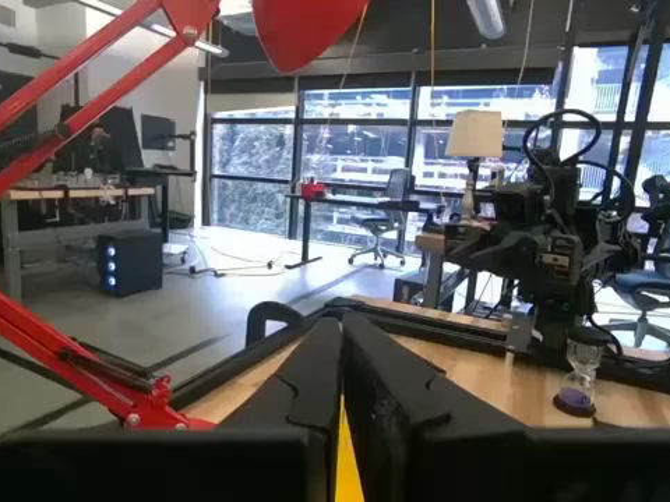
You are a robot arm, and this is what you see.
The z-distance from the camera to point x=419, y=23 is 14.1 feet.
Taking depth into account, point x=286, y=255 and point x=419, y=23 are 8.9 feet apart.
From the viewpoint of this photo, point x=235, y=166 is 17.4 feet away.
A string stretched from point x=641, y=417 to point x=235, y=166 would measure 16.8 feet.
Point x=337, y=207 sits 16.7 feet from the camera.
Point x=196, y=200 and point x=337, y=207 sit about 5.5 feet from each other.
